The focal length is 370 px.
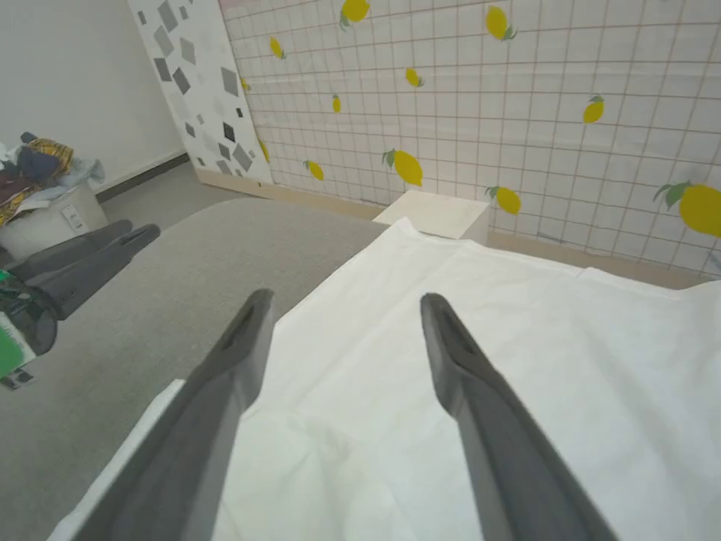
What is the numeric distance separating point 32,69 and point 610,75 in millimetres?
2004

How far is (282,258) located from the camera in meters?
0.404

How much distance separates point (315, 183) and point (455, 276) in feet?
3.127

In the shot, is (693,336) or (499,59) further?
(499,59)

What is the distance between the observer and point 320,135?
1083 mm

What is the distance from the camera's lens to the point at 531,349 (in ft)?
0.861

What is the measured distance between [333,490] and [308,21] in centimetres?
101.3

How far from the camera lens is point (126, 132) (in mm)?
1739

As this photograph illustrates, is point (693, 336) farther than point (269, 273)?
No

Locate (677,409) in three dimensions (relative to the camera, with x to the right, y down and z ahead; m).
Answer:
(0.179, 0.078, 0.216)

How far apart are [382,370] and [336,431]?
5.3cm

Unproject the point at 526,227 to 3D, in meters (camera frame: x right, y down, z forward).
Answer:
(0.375, -0.098, 0.868)

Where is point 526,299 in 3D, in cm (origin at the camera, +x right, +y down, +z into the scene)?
(13.2, 2.3, 30.6)

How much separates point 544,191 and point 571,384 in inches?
26.08

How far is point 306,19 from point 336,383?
3.113ft

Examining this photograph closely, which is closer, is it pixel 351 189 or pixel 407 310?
pixel 407 310

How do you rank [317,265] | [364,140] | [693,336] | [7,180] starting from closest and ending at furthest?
[693,336], [317,265], [364,140], [7,180]

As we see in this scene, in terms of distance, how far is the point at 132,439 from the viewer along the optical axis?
0.745 ft

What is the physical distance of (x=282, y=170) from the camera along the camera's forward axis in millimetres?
1284

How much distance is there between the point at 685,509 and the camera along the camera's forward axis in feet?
0.571

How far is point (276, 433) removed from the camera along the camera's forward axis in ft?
0.755

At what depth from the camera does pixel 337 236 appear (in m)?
0.433

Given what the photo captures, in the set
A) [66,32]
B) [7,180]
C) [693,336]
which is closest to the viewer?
[693,336]
